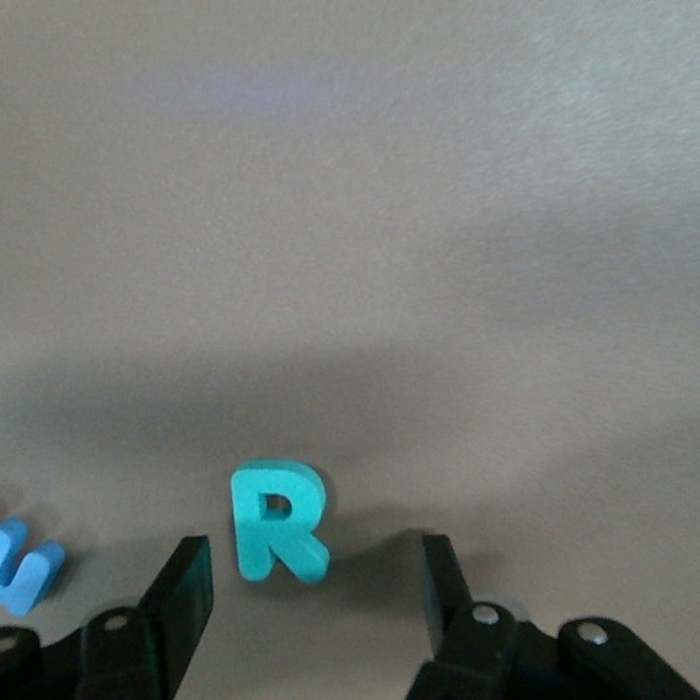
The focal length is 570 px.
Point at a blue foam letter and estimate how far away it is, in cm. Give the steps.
Location: (270, 533)
Opposite edges: (277, 459), (282, 560)
Size in pixels = sqrt((282 - 277)^2 + (560 - 459)^2) = 101 px
Physical size: about 2.8 cm
Distance from the camera = focal length * physical size / size in pixels = 570 * 2.8 / 101 = 15.8 cm
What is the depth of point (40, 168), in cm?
15.9
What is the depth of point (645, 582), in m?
0.16
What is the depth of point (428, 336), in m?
0.15
